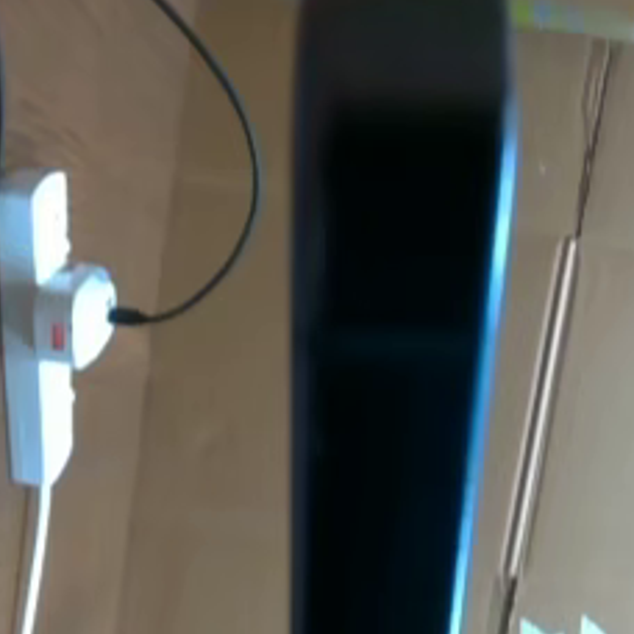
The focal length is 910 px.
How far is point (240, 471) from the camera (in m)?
1.015
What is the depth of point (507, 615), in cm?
102.9
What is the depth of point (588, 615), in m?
1.027
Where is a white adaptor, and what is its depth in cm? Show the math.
Pixel: (54, 293)
Edge pixels: (1, 330), (109, 322)
Size in the image = √((109 − 1)² + (330 − 322)²) = 108 px
Real size ≈ 6.4 cm
Distance from the camera = focal length × real size / size in the image = 910 × 6.4 / 108 = 53.9 cm
